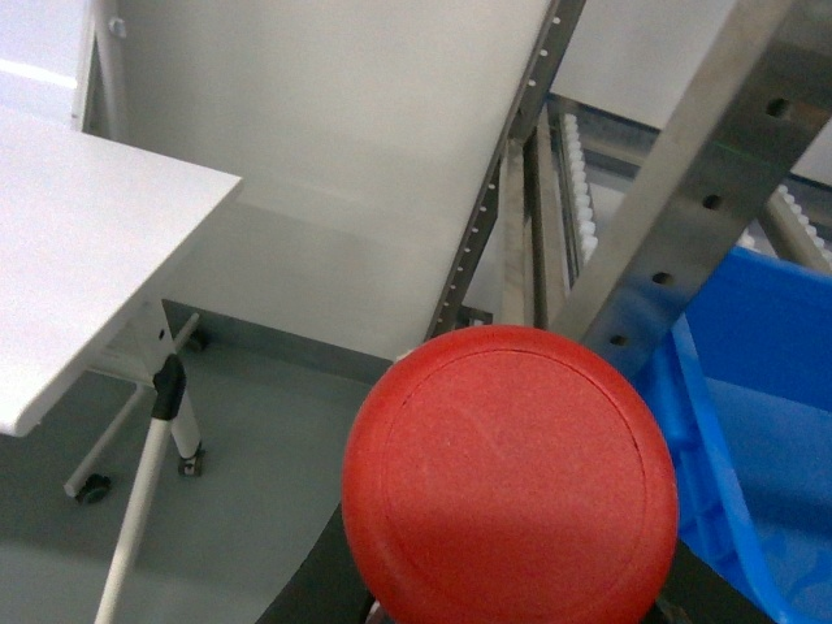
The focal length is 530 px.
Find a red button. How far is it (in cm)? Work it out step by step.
Location: (510, 486)
Edge pixels: (343, 475), (672, 475)
Size in the image = 672 - 343 = 329 px
Actual size ≈ 3.9 cm
Distance = focal length · actual size / size in the image = 530 · 3.9 / 329 = 6.3 cm
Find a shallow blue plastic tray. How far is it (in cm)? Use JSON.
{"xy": [735, 386], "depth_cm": 58.1}
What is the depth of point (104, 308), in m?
0.522
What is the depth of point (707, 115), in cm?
25.5
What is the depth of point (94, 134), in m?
0.801
